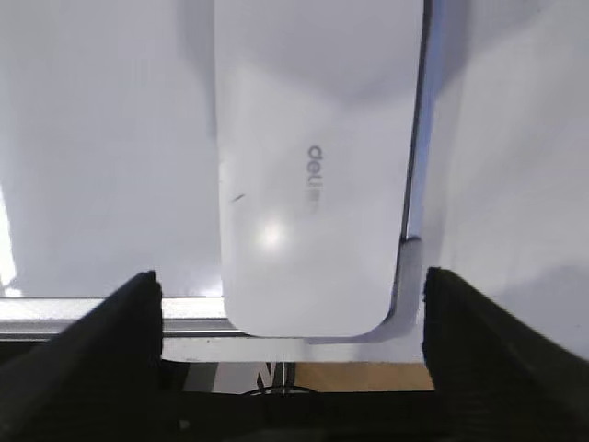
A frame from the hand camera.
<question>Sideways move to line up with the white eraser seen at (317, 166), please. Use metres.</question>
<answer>right: 0.009 m</answer>
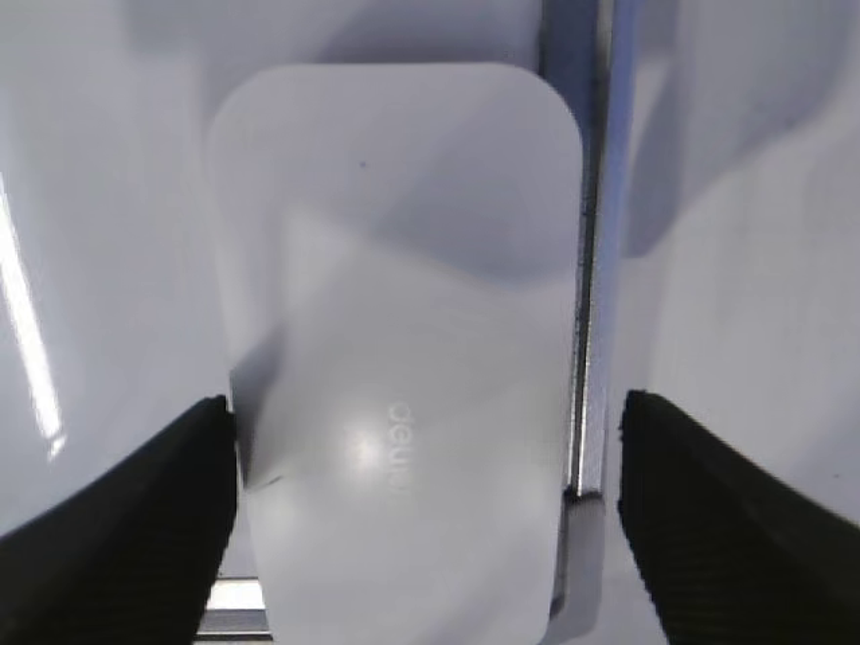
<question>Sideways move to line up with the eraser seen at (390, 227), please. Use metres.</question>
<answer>left: 0.006 m</answer>
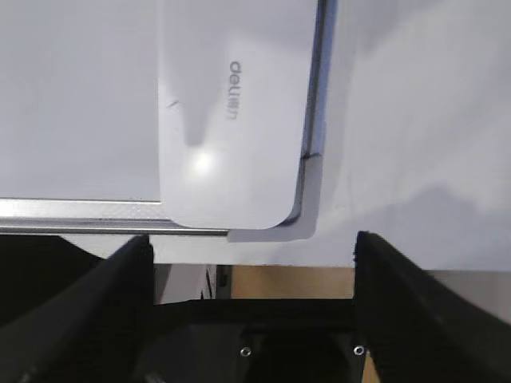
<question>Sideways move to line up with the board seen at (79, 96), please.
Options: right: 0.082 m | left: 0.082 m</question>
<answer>left: 0.082 m</answer>
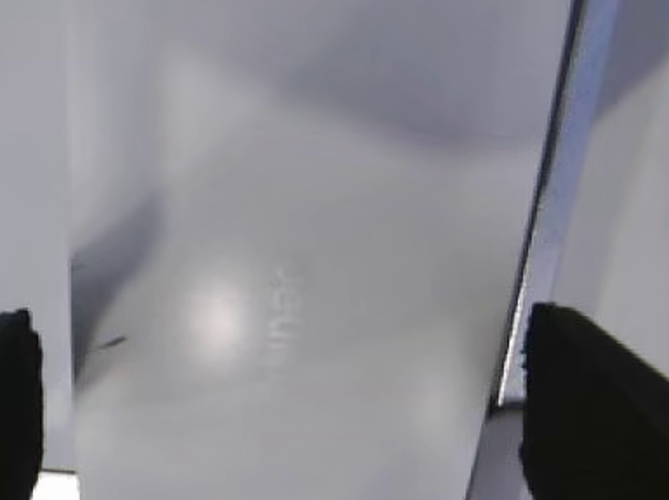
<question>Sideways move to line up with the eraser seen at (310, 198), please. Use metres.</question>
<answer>right: 0.004 m</answer>
